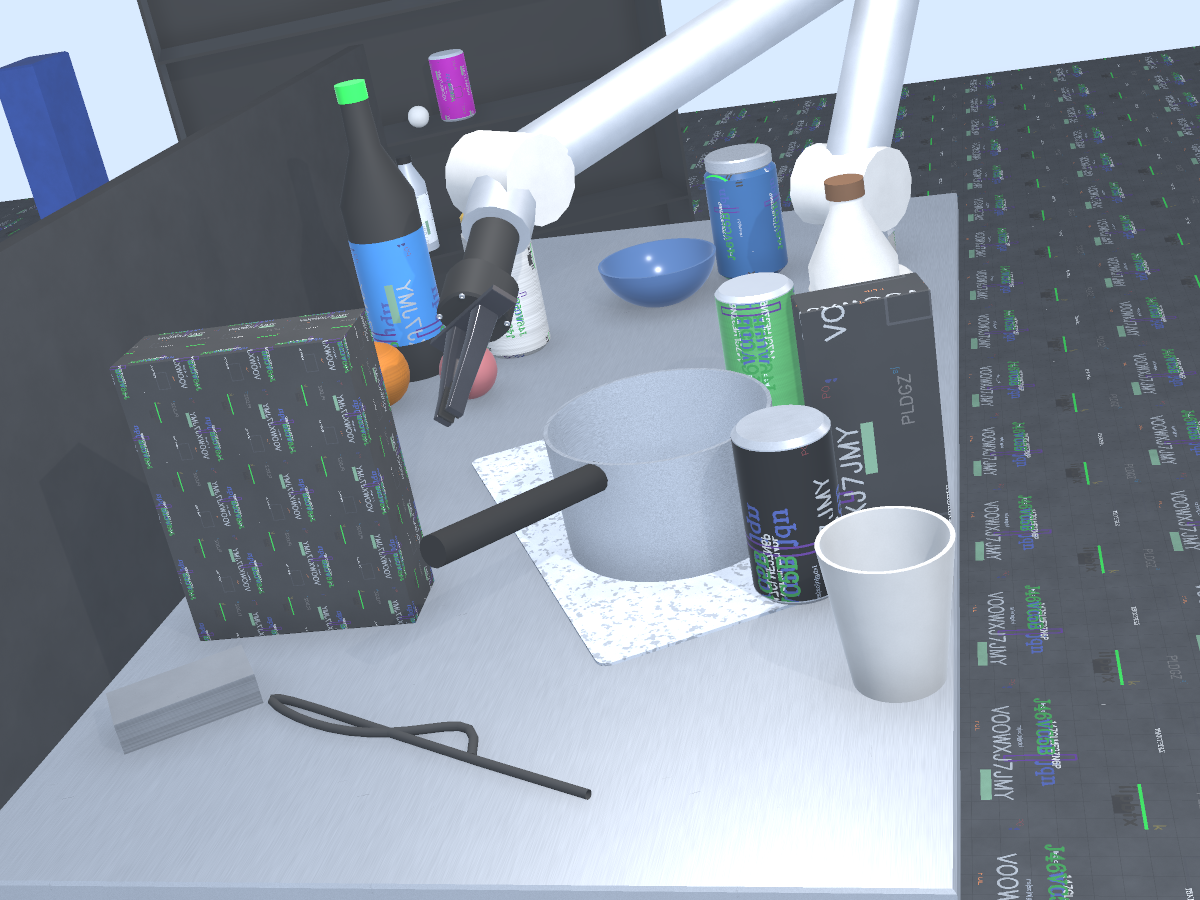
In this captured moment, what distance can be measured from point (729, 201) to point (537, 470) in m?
0.470

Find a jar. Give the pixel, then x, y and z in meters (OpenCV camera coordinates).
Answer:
(745, 210), at (0.156, -0.256, 1.604)

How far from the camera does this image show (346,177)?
1479 mm

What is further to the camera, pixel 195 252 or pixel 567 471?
pixel 195 252

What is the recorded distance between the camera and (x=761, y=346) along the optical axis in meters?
1.235

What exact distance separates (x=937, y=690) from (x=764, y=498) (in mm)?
167

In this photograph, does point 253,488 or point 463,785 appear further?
point 253,488

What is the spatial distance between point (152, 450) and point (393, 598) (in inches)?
7.80

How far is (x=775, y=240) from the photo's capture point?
1629 millimetres

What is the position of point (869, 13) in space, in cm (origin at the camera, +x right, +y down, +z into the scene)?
(25.3, -41.0, 140.8)

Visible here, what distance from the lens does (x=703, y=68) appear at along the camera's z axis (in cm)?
134.5

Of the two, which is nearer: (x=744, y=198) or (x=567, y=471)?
(x=567, y=471)

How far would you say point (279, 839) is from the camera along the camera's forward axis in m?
0.879

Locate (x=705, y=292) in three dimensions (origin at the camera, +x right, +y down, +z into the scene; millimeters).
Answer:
(115, -172, 1635)

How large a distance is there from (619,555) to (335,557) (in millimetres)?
202

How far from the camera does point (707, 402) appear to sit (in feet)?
3.866

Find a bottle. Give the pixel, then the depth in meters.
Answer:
(387, 240), 1.480 meters

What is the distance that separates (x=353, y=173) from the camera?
4.823ft

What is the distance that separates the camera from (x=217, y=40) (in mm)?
2715
